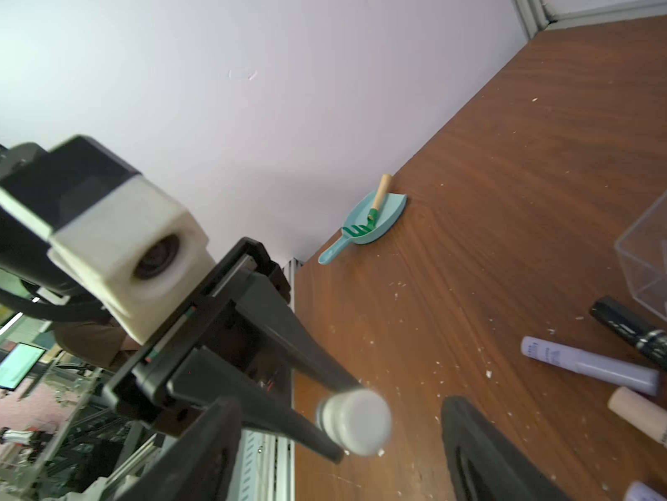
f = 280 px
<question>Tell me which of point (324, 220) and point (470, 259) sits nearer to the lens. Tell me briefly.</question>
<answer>The nearer one is point (470, 259).</answer>
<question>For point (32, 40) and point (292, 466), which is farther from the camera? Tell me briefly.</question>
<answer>Point (32, 40) is further away.</answer>
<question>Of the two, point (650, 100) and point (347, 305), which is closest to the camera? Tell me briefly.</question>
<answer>Point (650, 100) sits closer.</answer>
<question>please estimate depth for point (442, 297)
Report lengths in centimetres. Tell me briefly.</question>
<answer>Point (442, 297) sits about 37.3 centimeters away.</answer>
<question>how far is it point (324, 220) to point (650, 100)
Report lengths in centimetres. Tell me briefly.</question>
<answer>Somewhere around 55.5 centimeters.</answer>
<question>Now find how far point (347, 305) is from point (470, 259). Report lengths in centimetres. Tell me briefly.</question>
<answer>About 22.0 centimeters apart.</answer>
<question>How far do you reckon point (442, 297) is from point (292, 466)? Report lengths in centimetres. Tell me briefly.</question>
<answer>I get 30.4 centimeters.</answer>
